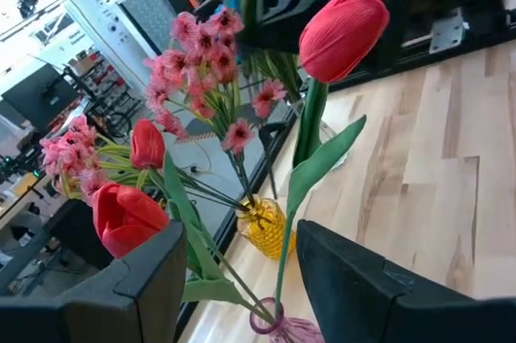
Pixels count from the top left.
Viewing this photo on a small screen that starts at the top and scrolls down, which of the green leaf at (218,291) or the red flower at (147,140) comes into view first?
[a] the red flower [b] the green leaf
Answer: a
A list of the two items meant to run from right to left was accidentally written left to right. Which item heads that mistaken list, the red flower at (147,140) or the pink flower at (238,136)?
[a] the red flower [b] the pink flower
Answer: a
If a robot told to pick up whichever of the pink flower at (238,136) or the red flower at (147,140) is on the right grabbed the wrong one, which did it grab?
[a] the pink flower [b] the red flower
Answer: b
